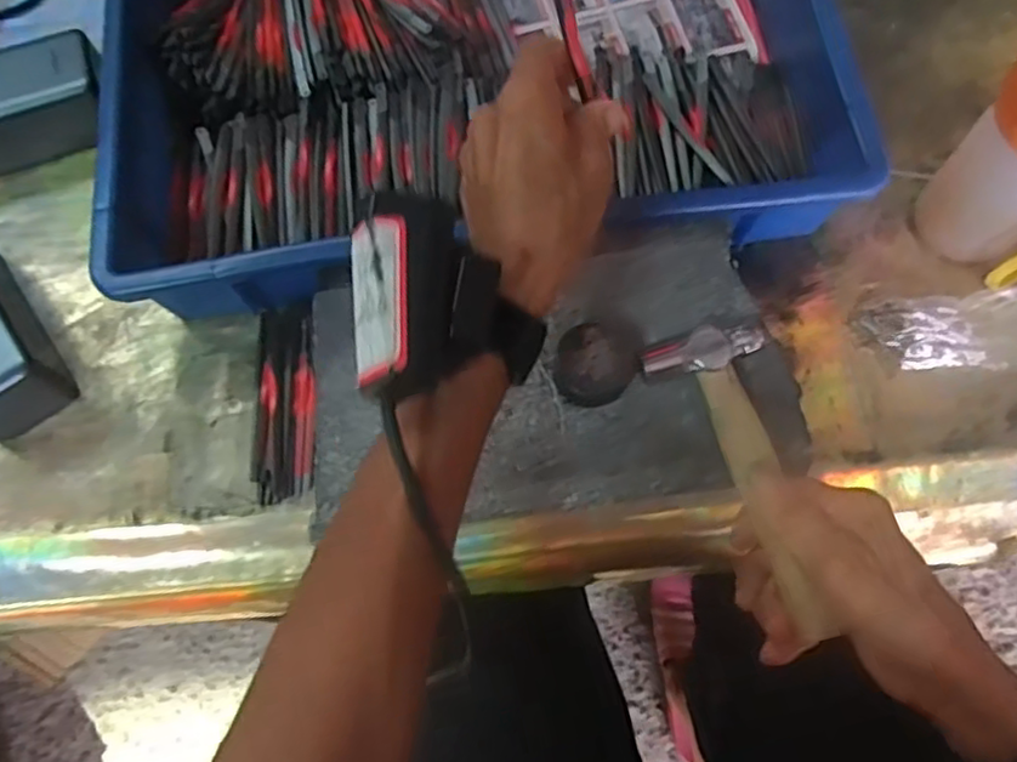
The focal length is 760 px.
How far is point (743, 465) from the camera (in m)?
0.344
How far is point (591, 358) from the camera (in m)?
0.365
